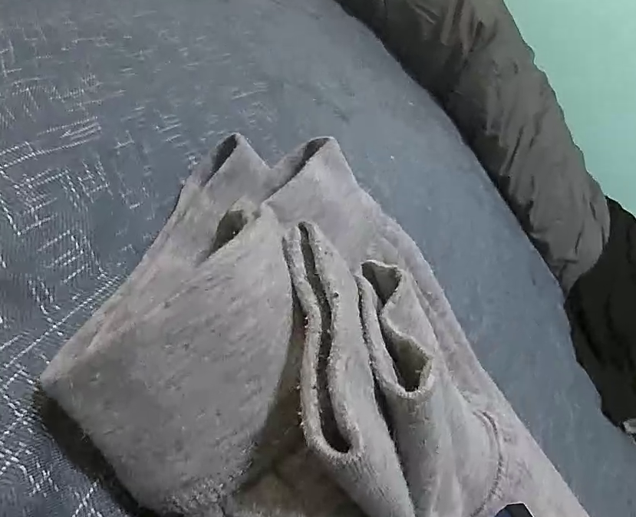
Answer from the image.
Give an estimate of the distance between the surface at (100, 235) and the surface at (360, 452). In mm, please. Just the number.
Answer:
107
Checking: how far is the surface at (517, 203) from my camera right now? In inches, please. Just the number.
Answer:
28.3
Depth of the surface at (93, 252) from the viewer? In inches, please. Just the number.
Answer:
5.3
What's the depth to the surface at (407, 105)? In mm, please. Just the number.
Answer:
584
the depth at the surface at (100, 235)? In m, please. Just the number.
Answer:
0.139
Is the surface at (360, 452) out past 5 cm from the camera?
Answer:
Yes.
